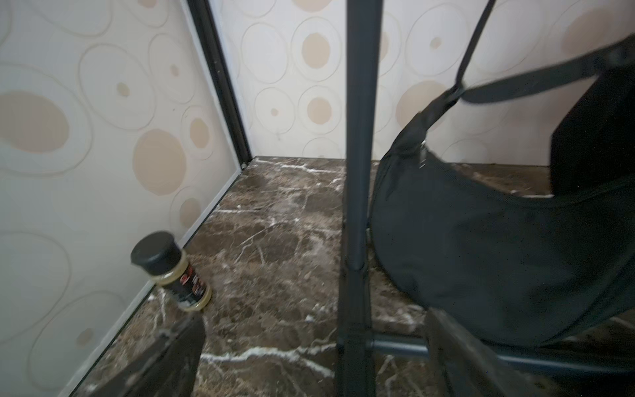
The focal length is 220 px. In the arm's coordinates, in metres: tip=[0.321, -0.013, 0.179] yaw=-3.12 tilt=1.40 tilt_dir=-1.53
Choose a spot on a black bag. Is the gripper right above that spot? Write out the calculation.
Black bag: pixel (481, 241)
Spot straight below the gripper: below the image
Gap right in the image ≈ 0.192 m
Gap up in the image ≈ 0.138 m
Image right, in the arm's axes = (cos(yaw), sin(yaw)) = (cos(-3.12), sin(-3.12)) = (-1.000, -0.022)
Image up, in the arm's axes = (-sin(yaw), cos(yaw)) = (0.022, -1.000)
Move = gap right * image right + gap up * image up = 0.192 * (-1.000, -0.022) + 0.138 * (0.022, -1.000) = (-0.189, -0.142) m
New position = tip + move = (0.321, -0.013) + (-0.189, -0.142) = (0.132, -0.155) m
Distance to move = sqrt((-0.189)^2 + (-0.142)^2) = 0.236 m
Lined up (within 0.02 m)? 0.236 >= 0.02, so no
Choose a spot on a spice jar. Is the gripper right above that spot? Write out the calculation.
Spice jar: pixel (172, 271)
Spot straight below the gripper: below the image
Gap right in the image ≈ -0.160 m
Gap up in the image ≈ 0.100 m
Image right, in the arm's axes = (cos(yaw), sin(yaw)) = (cos(-3.12), sin(-3.12)) = (-1.000, -0.022)
Image up, in the arm's axes = (-sin(yaw), cos(yaw)) = (0.022, -1.000)
Move = gap right * image right + gap up * image up = -0.160 * (-1.000, -0.022) + 0.100 * (0.022, -1.000) = (0.162, -0.096) m
New position = tip + move = (0.321, -0.013) + (0.162, -0.096) = (0.483, -0.109) m
Distance to move = sqrt(0.162^2 + (-0.096)^2) = 0.188 m
Lined up (within 0.02 m)? 0.188 >= 0.02, so no
